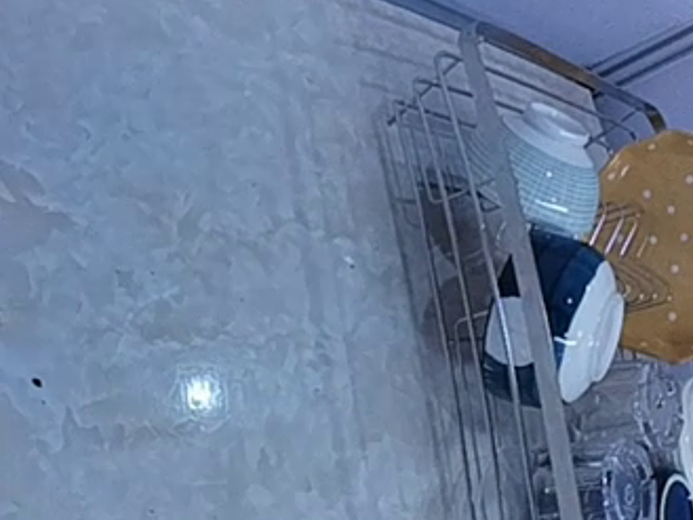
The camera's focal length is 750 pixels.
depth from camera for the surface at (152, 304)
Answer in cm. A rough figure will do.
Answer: 37 cm
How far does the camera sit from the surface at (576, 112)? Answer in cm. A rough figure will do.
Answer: 79 cm
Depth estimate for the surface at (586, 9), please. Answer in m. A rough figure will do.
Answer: 0.74 m
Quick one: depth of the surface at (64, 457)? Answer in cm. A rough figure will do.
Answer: 31 cm
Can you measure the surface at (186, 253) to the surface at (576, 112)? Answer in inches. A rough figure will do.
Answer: 22 in
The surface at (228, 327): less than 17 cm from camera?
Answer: no
